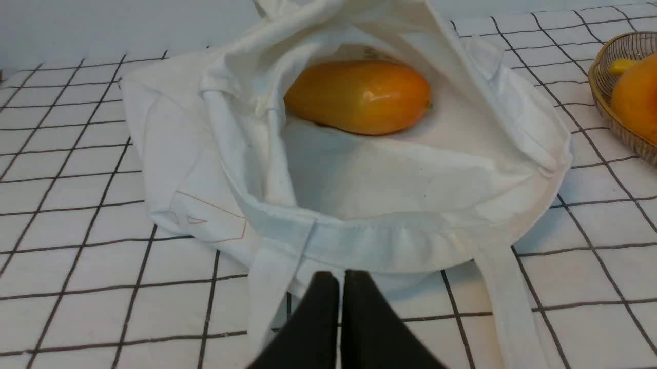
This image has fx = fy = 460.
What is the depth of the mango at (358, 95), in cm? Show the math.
Physical size ≈ 6.0 cm
Endpoints: (358, 60), (358, 134)
Apparent size = 134 − 60 = 74 px
Depth = focal length × physical size ÷ apparent size = 460 × 6.0 ÷ 74 = 37.3 cm
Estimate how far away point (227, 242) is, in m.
0.306
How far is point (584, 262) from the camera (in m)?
0.299
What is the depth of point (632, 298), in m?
0.277
